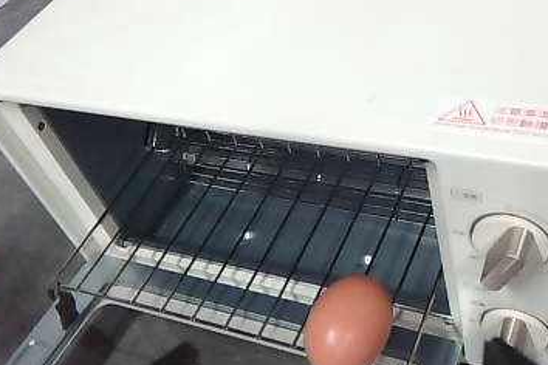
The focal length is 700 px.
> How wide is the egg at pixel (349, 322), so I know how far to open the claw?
The egg at pixel (349, 322): about 5.7 cm.
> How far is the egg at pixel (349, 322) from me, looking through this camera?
37.4 cm from the camera.
